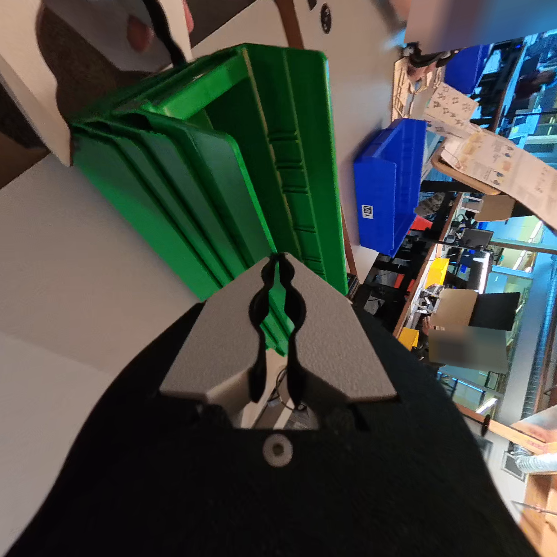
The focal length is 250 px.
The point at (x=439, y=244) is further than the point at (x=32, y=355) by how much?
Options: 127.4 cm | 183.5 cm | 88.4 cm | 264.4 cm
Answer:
183.5 cm
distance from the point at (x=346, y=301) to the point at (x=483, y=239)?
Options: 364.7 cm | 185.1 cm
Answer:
364.7 cm
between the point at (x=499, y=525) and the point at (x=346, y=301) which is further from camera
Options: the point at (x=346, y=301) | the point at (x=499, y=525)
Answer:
the point at (x=346, y=301)
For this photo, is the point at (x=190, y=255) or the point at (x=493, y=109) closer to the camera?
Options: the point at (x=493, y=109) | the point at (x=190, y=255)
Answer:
the point at (x=190, y=255)
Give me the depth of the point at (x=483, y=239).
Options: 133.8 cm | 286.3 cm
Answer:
286.3 cm
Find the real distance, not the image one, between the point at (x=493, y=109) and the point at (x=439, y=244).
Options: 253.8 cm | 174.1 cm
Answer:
253.8 cm
